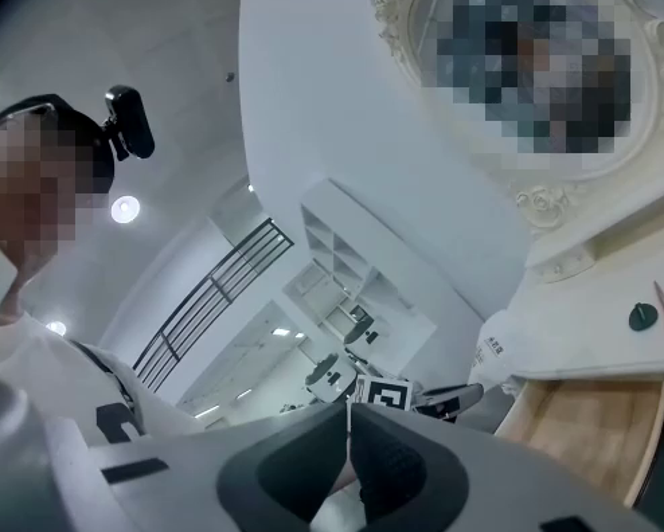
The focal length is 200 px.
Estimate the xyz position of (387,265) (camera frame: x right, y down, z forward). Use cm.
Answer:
(31.3, -0.8, 112.4)

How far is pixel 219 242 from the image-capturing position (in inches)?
160.63

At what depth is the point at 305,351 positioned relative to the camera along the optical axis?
14.234 feet

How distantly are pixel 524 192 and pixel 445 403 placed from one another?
1.988ft

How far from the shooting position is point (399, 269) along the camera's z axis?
43.73 inches

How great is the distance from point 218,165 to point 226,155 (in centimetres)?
26.8

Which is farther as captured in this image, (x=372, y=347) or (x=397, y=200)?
(x=372, y=347)

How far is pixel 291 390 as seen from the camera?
4.057 m

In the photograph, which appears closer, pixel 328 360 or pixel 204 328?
pixel 328 360

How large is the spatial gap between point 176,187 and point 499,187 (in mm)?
4718

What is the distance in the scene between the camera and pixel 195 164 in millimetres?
3474

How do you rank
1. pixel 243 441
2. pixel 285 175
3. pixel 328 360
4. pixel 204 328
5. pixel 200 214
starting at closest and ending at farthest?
pixel 243 441 → pixel 285 175 → pixel 328 360 → pixel 204 328 → pixel 200 214

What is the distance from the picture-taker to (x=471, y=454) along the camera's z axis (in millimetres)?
40

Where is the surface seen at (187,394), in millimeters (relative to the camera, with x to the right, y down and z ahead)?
(-2660, 2155, 2791)

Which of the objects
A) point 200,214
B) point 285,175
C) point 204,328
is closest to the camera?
point 285,175

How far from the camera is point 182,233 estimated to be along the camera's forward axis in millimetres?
3997

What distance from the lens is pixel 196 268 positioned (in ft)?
12.666

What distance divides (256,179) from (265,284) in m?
1.641

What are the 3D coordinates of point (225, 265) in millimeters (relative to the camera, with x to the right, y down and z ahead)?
(-2117, -61, 3862)

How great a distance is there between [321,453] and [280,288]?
3.388m

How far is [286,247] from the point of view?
12.343 ft

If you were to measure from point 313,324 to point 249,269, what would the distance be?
5.511ft
